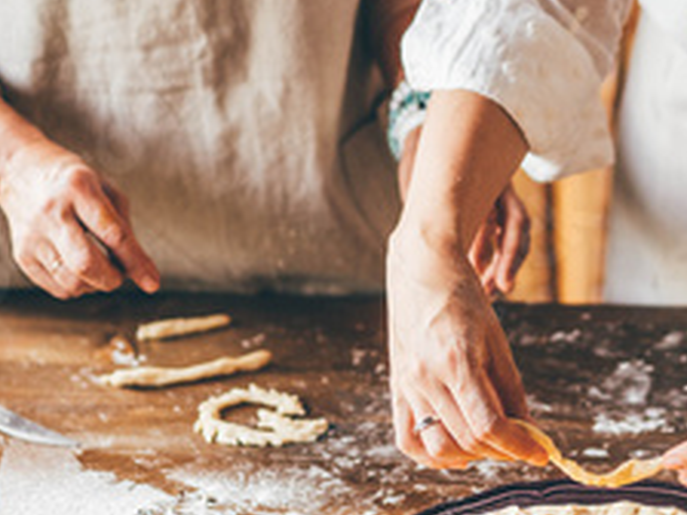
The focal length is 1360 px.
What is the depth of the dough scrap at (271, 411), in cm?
163.6
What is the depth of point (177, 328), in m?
1.881
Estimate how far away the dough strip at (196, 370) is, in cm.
175.4
